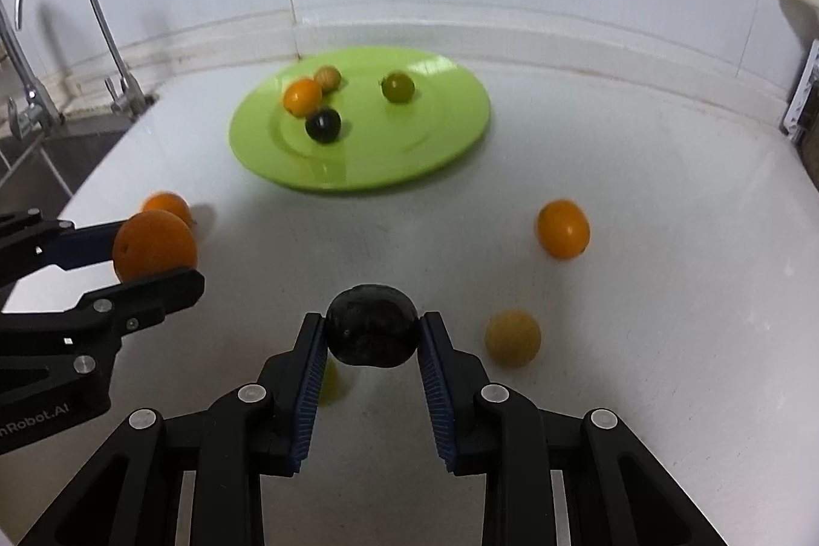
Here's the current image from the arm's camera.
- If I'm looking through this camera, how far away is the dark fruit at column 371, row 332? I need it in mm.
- about 109 millimetres
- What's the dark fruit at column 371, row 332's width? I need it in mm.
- about 30 millimetres
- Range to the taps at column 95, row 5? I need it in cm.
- about 29.7 centimetres
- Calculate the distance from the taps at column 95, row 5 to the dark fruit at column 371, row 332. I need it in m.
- about 0.479 metres
